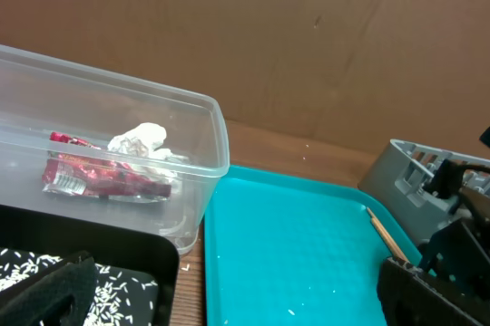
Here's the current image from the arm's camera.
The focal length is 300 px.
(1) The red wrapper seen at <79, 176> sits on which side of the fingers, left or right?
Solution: Going by the photo, left.
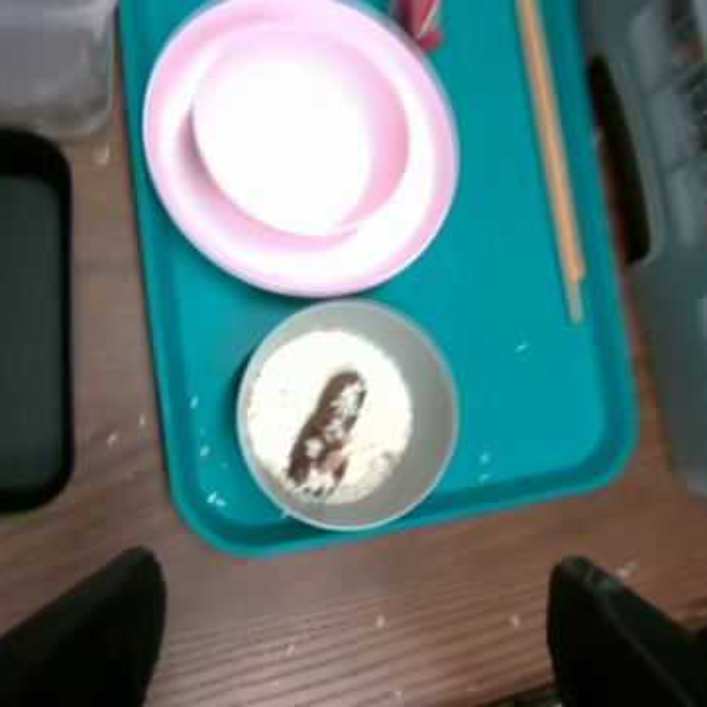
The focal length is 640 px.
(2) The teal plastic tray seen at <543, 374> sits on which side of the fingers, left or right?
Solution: Going by the photo, right.
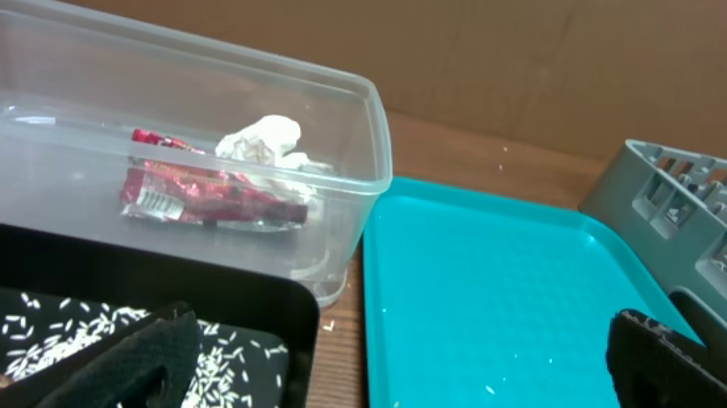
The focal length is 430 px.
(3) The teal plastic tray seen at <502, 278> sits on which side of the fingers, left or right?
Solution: Going by the photo, right.
